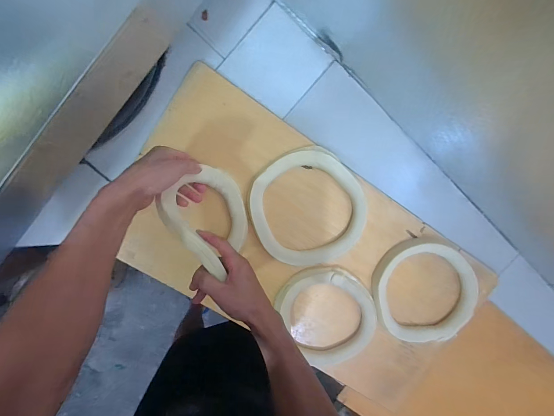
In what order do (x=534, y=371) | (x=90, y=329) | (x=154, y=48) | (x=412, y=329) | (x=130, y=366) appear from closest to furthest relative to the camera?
(x=90, y=329) → (x=154, y=48) → (x=412, y=329) → (x=534, y=371) → (x=130, y=366)

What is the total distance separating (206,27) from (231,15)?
52 millimetres

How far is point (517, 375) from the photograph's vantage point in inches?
28.05

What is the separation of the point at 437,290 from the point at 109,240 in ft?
2.167

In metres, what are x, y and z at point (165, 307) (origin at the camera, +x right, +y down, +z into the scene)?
(-0.587, 0.526, 1.383)

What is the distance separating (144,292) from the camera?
4.496ft

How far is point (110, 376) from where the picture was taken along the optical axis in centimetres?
142.7

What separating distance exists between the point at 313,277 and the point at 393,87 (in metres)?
0.416

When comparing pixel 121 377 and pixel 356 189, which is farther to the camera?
pixel 121 377

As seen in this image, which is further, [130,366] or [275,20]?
[130,366]

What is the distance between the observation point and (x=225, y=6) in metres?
0.499

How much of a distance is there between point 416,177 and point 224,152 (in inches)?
16.80

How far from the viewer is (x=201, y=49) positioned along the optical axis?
50.1 cm

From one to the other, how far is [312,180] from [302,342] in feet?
1.198

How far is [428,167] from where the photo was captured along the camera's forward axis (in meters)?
0.581

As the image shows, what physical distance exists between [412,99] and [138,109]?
52.5 centimetres

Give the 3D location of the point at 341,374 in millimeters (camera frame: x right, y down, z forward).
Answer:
(151, 387, 612)

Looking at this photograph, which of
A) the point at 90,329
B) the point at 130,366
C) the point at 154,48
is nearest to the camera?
the point at 90,329

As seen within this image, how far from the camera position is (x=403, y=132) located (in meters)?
0.561

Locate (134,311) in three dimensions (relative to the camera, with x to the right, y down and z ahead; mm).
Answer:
(-747, 544, 1373)

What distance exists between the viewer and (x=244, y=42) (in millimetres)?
510

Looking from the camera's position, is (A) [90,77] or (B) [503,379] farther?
(B) [503,379]

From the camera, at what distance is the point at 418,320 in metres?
0.619
